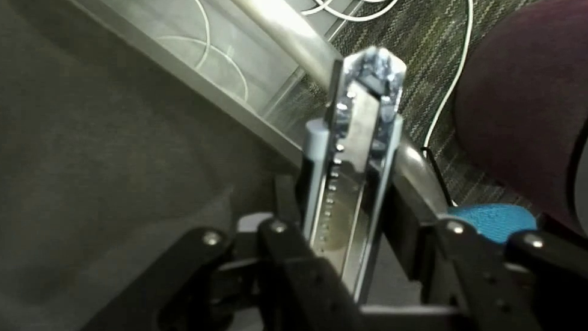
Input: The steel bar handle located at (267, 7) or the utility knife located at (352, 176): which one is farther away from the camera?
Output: The steel bar handle.
